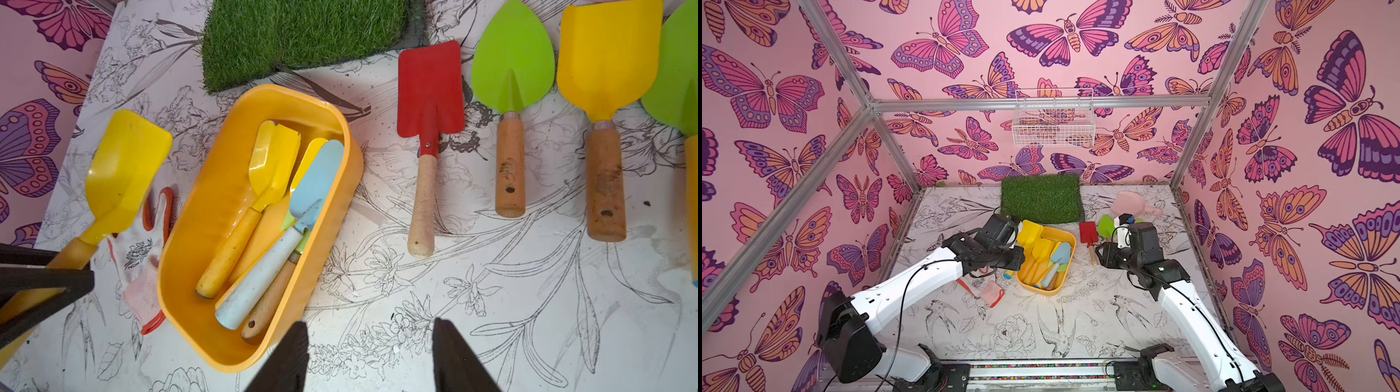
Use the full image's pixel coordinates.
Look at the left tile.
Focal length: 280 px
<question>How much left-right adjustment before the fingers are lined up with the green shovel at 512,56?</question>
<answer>Right by 133 millimetres.</answer>
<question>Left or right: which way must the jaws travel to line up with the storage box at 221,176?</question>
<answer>Left.</answer>
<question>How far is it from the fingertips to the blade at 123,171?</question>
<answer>Around 215 millimetres.</answer>
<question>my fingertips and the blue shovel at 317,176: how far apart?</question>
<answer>Around 216 millimetres.</answer>
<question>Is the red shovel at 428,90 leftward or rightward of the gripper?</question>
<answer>Right.</answer>
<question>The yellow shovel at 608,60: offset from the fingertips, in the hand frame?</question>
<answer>Right by 196 millimetres, then up by 66 millimetres, then forward by 188 millimetres.</answer>
